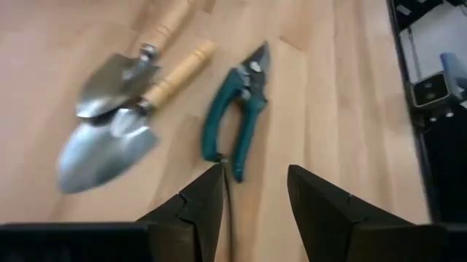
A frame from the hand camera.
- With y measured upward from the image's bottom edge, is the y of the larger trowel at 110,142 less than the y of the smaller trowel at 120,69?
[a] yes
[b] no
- [a]
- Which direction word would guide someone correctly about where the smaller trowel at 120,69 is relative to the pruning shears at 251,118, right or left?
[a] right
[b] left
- [b]
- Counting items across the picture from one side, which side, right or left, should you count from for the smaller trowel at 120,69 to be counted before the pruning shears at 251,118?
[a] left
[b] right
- [a]
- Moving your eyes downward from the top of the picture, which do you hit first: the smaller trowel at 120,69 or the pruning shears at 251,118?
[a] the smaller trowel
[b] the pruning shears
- [a]
